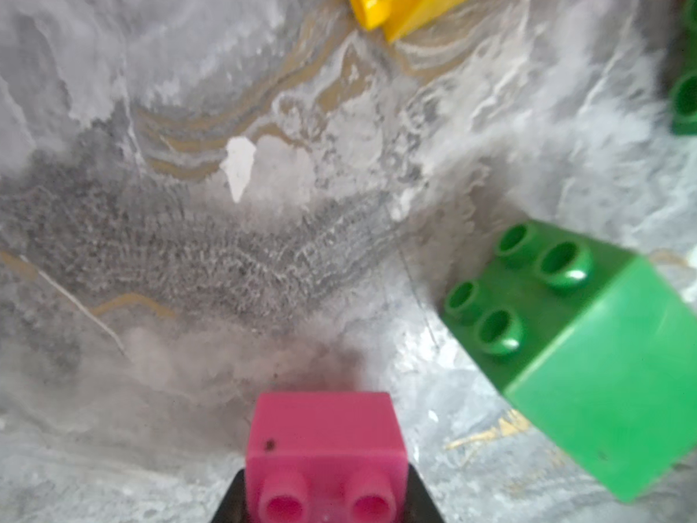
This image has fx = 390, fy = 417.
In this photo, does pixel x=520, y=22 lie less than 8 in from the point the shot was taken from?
yes
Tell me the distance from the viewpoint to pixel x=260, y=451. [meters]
Close to 0.074 m.
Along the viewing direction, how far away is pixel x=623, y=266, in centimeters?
That's 7.2 cm.
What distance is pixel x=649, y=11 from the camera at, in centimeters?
Around 8.8 cm.
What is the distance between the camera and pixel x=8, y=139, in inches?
3.1 in from the camera.
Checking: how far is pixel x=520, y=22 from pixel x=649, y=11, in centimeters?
Best guess: 2.8 cm.
